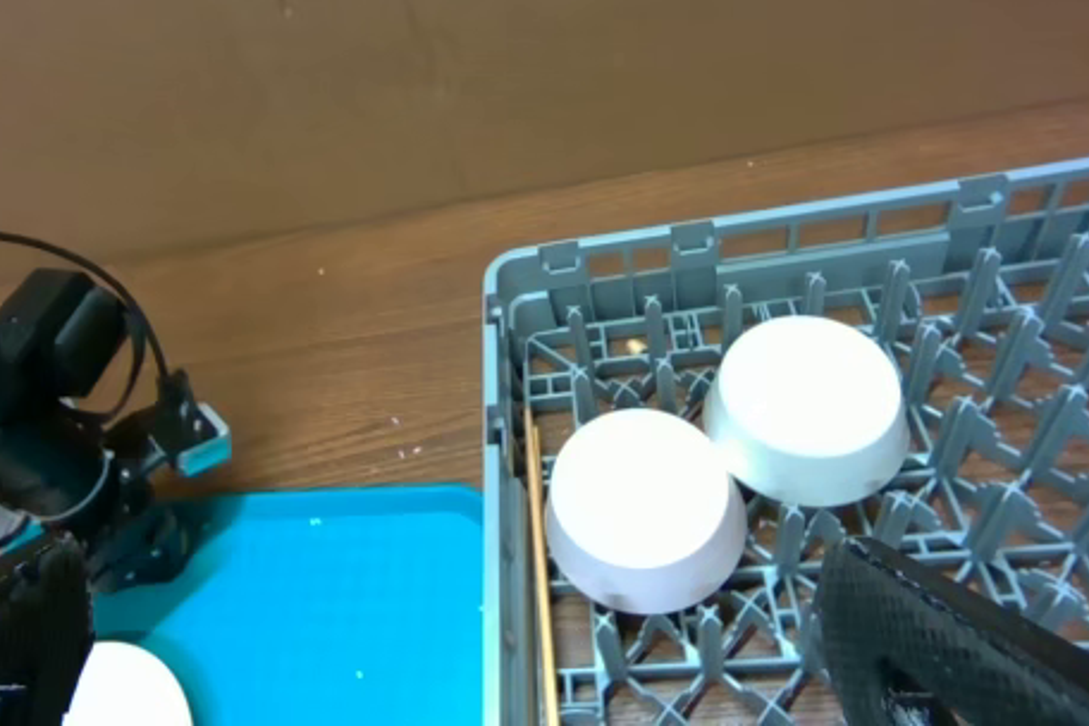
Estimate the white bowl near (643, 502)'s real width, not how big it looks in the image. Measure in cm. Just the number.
10.8
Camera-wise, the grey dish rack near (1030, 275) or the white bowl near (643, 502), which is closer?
white bowl
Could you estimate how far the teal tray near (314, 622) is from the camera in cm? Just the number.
52.6
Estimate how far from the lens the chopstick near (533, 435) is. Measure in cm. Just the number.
56.0
